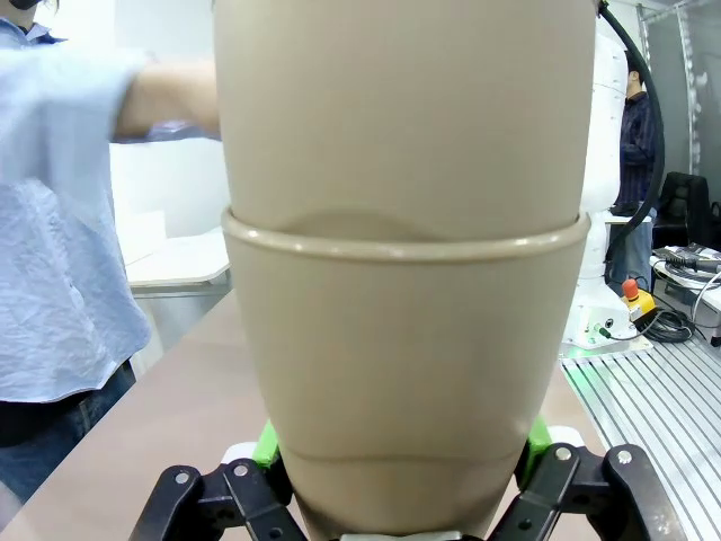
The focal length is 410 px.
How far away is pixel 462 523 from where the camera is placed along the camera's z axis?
8.8 centimetres

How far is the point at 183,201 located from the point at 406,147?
2.56 m

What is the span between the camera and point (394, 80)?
0.04 meters

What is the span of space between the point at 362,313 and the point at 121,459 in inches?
17.90

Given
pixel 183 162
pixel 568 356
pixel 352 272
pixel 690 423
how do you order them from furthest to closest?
1. pixel 183 162
2. pixel 568 356
3. pixel 690 423
4. pixel 352 272

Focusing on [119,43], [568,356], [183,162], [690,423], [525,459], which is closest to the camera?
[525,459]

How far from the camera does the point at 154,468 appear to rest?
36.0cm

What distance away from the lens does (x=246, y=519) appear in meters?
0.08

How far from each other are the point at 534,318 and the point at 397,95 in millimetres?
41

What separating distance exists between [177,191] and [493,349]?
252.8 cm

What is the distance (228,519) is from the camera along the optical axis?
0.295ft

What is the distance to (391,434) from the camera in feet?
0.23

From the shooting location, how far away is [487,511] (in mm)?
93

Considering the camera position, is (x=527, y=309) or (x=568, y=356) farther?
(x=568, y=356)

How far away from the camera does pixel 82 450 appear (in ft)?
1.23

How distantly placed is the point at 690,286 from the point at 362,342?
1097 mm

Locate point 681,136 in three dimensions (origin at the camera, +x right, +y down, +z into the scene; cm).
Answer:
(287.7, -126.8, 268.6)

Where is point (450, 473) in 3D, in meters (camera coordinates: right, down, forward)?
(0.018, 0.040, 0.076)

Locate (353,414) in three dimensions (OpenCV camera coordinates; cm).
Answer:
(-0.1, 2.4, 6.9)

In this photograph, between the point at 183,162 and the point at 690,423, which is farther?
the point at 183,162

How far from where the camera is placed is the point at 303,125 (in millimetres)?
50

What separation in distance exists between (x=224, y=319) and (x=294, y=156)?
73.7cm

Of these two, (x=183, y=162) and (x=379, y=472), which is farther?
(x=183, y=162)
